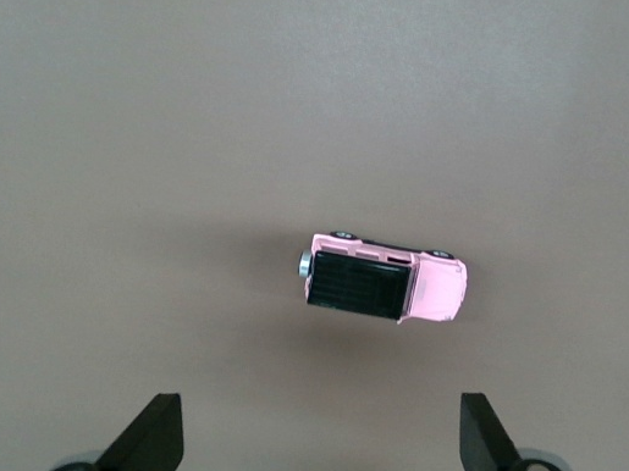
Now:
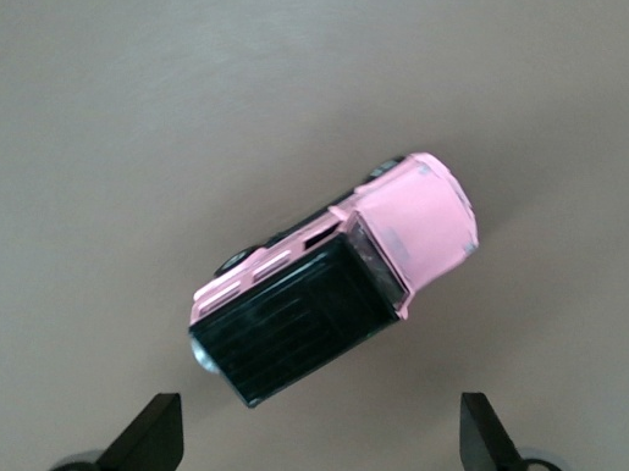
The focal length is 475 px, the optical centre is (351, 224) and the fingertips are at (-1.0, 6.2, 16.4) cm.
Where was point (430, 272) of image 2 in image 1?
[422, 313]
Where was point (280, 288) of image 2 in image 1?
[368, 267]
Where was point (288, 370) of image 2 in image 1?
[338, 302]
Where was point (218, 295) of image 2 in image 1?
[333, 246]
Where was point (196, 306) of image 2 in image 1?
[317, 242]
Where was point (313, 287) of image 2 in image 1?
[381, 278]
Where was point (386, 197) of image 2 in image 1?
[435, 267]
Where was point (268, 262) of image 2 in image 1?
[365, 251]
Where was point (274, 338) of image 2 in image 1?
[346, 284]
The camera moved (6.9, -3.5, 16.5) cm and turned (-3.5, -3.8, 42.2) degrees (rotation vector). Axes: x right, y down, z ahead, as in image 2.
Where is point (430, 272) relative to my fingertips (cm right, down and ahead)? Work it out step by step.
Same point in image 1: (422, 313)
Lens distortion: small
Without the rotation = (422, 313) rotated by (3.5, 3.8, -42.2) degrees = (483, 205)
Parallax in y = 205 - 272 = -67 px
Pixels from centre = 205 - 224 = -19 px
Depth = (focal length * move down - pixels from centre * move ahead) / parallax = (475 * (-3.5) - (-19) * 16.5) / (-67) = (-1662.5 - (-313.5)) / (-67) = -1349 / (-67) = 20.1 cm
Right of the camera = (x - centre x) * depth / focal length = (430 - 351) * 20.1 / 475 = 3.3 cm
Down from the camera = (y - centre y) * depth / focal length = (272 - 224) * 20.1 / 475 = 2.0 cm
From the fingertips = (right, down, depth) - fingertips = (3.3, 2.0, 20.1) - (-1.0, 6.2, 16.4) = (4.3, -4.2, 3.7) cm
Between the fingers? no
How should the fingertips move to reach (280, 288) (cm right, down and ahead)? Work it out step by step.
Same point in image 1: (368, 267)
Lens distortion: small
Without the rotation = (368, 267) rotated by (3.5, 3.8, -42.2) degrees = (411, 207)
Parallax in x = 411 - 280 = 131 px
Pixels from centre = 411 - 351 = 60 px
Depth = (focal length * move right - pixels from centre * move ahead) / parallax = (475 * 6.9 - 60 * 16.5) / 131 = (3277.5 - 990) / 131 = 2287.5 / 131 = 17.5 cm
Right of the camera = (x - centre x) * depth / focal length = (280 - 351) * 17.5 / 475 = -2.6 cm
Down from the camera = (y - centre y) * depth / focal length = (288 - 224) * 17.5 / 475 = 2.4 cm
From the fingertips = (right, down, depth) - fingertips = (-2.6, 2.4, 17.5) - (-1.0, 6.2, 16.4) = (-1.6, -3.8, 1.1) cm
Between the fingers? no
